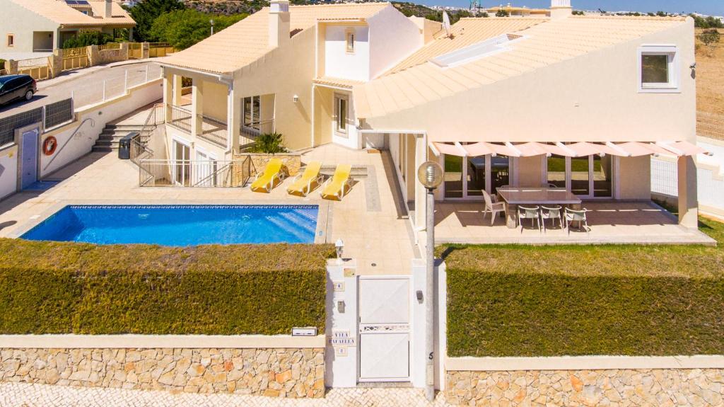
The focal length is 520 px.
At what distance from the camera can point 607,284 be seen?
36.1 ft

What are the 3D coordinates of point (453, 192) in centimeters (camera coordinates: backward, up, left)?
(-2078, 42, -366)

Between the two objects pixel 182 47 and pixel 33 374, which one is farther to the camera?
pixel 182 47

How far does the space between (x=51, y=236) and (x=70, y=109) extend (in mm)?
12724

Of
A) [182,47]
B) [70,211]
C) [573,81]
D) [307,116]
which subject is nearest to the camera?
[573,81]

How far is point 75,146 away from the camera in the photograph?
2914 centimetres

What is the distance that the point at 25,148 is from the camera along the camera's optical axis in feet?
79.4

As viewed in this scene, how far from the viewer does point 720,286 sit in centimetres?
1088

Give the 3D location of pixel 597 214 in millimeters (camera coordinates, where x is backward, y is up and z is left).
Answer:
(-19359, -395, -8761)

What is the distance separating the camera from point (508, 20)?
1182 inches

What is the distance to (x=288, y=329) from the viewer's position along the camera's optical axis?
37.3ft

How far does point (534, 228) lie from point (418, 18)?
19.0m

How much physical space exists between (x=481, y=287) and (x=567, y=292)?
1827 mm

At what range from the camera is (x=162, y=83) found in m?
40.3

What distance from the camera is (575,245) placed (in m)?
16.5

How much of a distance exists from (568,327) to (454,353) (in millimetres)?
2499

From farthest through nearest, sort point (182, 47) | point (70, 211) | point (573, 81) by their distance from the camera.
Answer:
point (182, 47), point (70, 211), point (573, 81)

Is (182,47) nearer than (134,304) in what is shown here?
No

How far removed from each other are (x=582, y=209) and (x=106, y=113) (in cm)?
2878

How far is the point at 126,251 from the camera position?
39.6 feet

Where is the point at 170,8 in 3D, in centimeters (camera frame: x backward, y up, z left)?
(-7988, 2989, 2941)

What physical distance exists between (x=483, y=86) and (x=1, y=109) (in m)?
31.4

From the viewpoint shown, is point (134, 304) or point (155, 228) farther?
point (155, 228)
